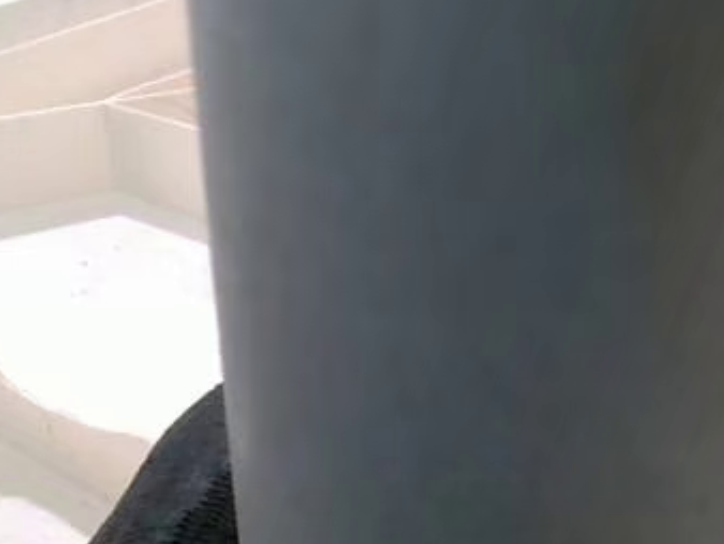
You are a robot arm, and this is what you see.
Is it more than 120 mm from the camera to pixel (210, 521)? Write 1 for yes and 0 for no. 0
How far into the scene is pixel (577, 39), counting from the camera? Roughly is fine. Approx. 42 mm.
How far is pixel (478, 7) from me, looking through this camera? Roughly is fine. Approx. 43 mm.
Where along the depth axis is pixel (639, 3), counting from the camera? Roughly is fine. Approx. 41 mm.
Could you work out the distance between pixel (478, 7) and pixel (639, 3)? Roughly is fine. Approx. 8 mm.
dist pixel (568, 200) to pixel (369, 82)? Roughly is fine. Approx. 12 mm.
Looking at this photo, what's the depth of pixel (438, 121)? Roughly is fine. Approx. 46 mm.
